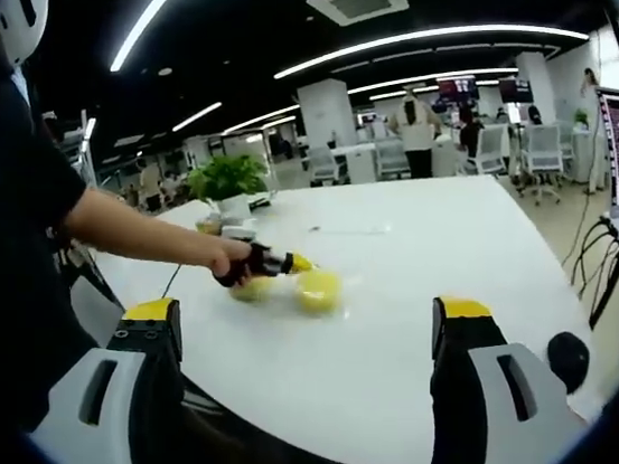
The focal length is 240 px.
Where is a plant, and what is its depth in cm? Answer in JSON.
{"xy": [227, 177], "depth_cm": 97.4}
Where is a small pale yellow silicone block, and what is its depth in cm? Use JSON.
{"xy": [319, 286], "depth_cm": 41.3}
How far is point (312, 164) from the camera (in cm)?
388.3
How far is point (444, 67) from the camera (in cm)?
478.1
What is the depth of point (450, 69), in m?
4.725
